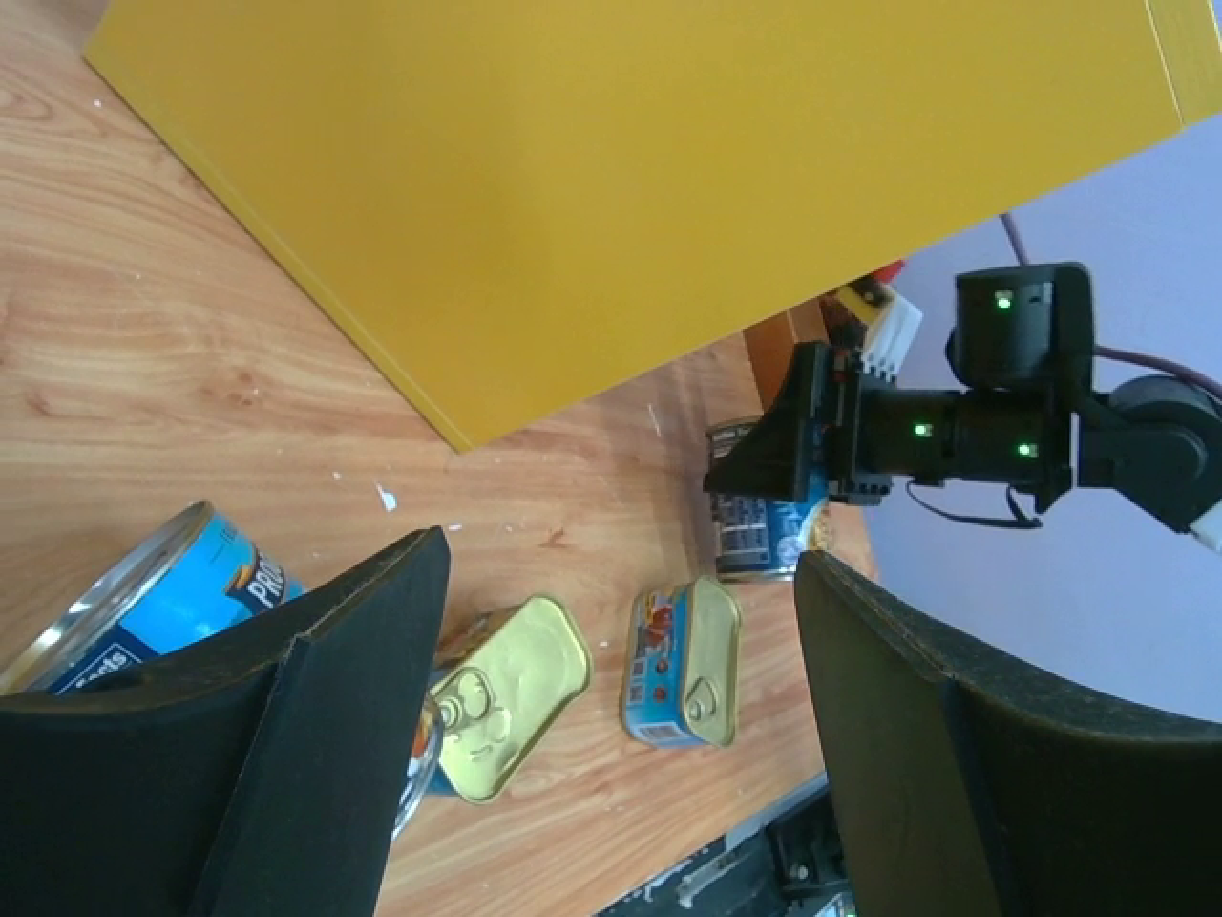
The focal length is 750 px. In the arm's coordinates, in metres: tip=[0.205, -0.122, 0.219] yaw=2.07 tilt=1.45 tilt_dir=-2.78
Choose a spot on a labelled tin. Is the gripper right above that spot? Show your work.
Labelled tin: pixel (520, 663)
Where the gripper would land: (188, 693)
Gap right in the picture: about 0.120 m
Gap up in the picture: about 0.030 m
Picture right, in the arm's axes = (cos(yaw), sin(yaw)) = (cos(2.07), sin(2.07)) = (-0.479, 0.878)
Picture up, in the arm's axes = (-sin(yaw), cos(yaw)) = (-0.878, -0.479)
Move = gap right * picture right + gap up * picture up = 0.120 * (-0.479, 0.878) + 0.030 * (-0.878, -0.479) = (-0.084, 0.091) m
Target = tip + move = (0.205, -0.122) + (-0.084, 0.091) = (0.121, -0.031) m
Length of the move = sqrt((-0.084)^2 + 0.091^2) = 0.124 m
Lined up (within 0.02 m)? 0.124 >= 0.02, so no
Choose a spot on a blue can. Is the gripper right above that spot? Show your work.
Blue can: pixel (197, 577)
Where the gripper would land: (188, 693)
Gap right in the picture: about -0.035 m
Gap up in the picture: about 0.016 m
Picture right, in the arm's axes = (cos(yaw), sin(yaw)) = (cos(2.07), sin(2.07)) = (-0.479, 0.878)
Picture up, in the arm's axes = (-sin(yaw), cos(yaw)) = (-0.878, -0.479)
Move = gap right * picture right + gap up * picture up = -0.035 * (-0.479, 0.878) + 0.016 * (-0.878, -0.479) = (0.003, -0.038) m
Target = tip + move = (0.205, -0.122) + (0.003, -0.038) = (0.208, -0.160) m
Length of the move = sqrt(0.003^2 + (-0.038)^2) = 0.038 m
Lined up (within 0.02 m)? 0.038 >= 0.02, so no
